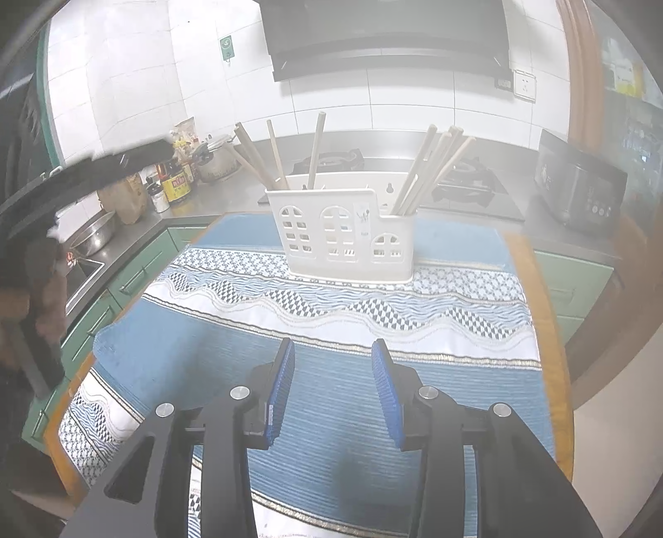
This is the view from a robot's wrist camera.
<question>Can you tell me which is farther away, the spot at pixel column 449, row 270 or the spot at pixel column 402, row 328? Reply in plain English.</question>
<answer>That would be the spot at pixel column 449, row 270.</answer>
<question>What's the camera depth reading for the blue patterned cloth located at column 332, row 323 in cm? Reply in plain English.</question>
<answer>32.1 cm, roughly.</answer>
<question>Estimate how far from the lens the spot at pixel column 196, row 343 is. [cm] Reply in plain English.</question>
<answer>Approximately 32.2 cm.</answer>
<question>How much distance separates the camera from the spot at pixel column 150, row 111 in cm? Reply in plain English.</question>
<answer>The spot at pixel column 150, row 111 sits about 79.6 cm away.</answer>
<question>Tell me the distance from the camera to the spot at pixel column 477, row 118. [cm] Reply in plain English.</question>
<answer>The depth is 70.0 cm.</answer>
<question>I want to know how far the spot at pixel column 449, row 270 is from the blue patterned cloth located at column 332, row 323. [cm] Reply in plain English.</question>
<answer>It comes to 19.8 cm.</answer>
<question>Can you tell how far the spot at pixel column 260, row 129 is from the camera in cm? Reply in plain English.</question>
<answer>About 101.2 cm.</answer>
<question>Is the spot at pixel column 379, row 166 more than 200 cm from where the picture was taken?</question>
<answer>nope</answer>
